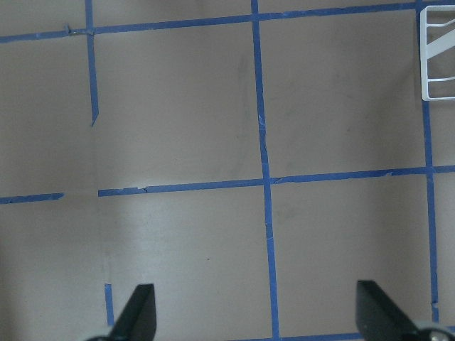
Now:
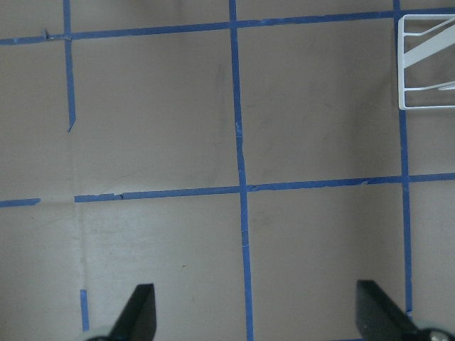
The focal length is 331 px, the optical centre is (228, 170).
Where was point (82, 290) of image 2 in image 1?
[106, 285]
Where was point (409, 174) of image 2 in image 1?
[433, 165]
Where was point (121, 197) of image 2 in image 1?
[145, 190]
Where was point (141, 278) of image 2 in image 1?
[165, 272]
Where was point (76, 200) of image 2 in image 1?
[100, 194]
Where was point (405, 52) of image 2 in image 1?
[428, 43]
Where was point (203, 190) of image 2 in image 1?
[227, 183]
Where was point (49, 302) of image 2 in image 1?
[73, 296]
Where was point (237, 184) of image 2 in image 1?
[261, 177]
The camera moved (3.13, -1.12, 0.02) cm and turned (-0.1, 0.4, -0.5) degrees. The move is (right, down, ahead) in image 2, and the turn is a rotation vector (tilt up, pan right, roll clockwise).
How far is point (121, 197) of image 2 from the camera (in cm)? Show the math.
Same point in image 1: (145, 190)
Lens distortion: small
Corrected for the turn = (145, 190) rotated by (0.1, -0.4, 0.5) degrees = (142, 189)
Parallax in x = 142 - 121 = 21 px
Pixels from centre = 142 - 228 = -86 px
Depth = (focal length · move right - pixels from centre · move ahead) / parallax = (331 · 3.13 - (-86) · 0.02) / 21 = (1036.03 - (-1.72)) / 21 = 1037.75 / 21 = 49.4 cm
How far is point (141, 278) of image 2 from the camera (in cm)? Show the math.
Same point in image 1: (165, 272)
Lens distortion: small
Corrected for the turn = (165, 272) rotated by (0.1, -0.4, 0.5) degrees = (162, 271)
Parallax in x = 162 - 141 = 21 px
Pixels from centre = 162 - 228 = -66 px
Depth = (focal length · move right - pixels from centre · move ahead) / parallax = (331 · 3.13 - (-66) · 0.02) / 21 = (1036.03 - (-1.32)) / 21 = 1037.35 / 21 = 49.4 cm
